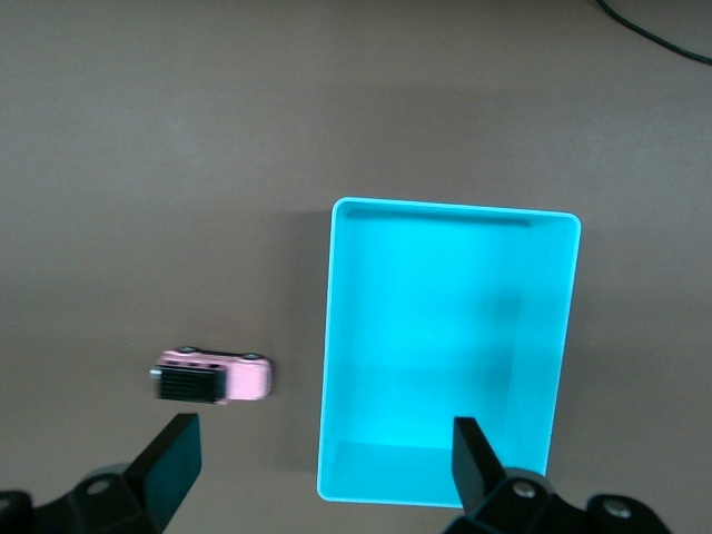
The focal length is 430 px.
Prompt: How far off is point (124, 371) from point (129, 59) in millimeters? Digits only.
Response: 377

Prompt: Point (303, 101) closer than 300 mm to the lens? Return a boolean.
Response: False

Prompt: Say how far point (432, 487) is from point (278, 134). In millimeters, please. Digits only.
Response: 441

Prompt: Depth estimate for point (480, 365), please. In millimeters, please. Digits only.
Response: 540

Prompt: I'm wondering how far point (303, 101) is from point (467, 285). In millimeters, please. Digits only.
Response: 292

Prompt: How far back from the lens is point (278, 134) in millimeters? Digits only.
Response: 501

